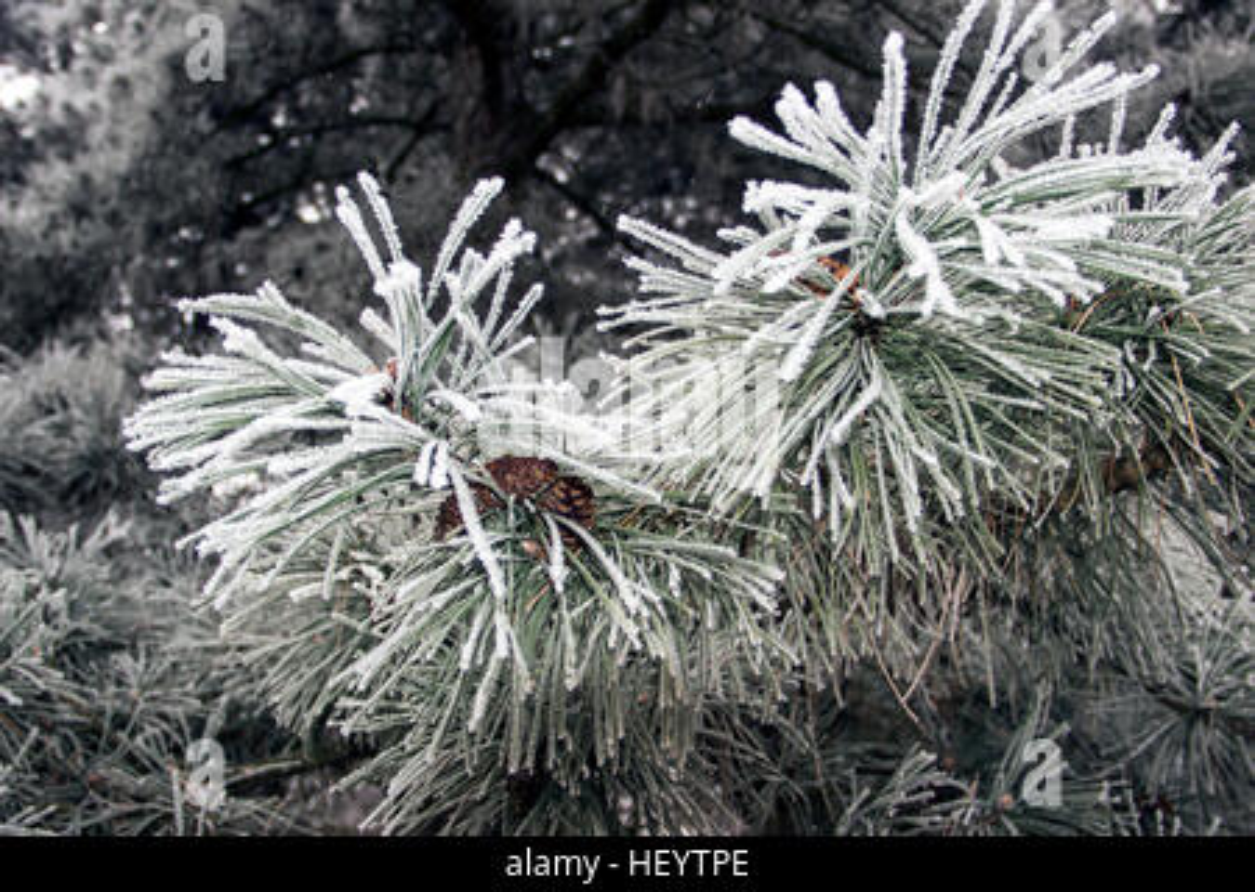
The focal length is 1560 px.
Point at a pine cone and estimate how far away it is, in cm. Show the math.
Position in the image: (525, 489)
Opposite edges: (442, 503), (592, 491)
Apparent span = √((592 − 442)² + (503 − 491)²) = 150 px
Real span ≈ 6.0 cm
Depth = focal length × real span ÷ apparent span = 1560 × 6.0 ÷ 150 = 62.4 cm
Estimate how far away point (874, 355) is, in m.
0.611
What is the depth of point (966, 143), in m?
0.595
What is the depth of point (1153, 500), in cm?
66.6
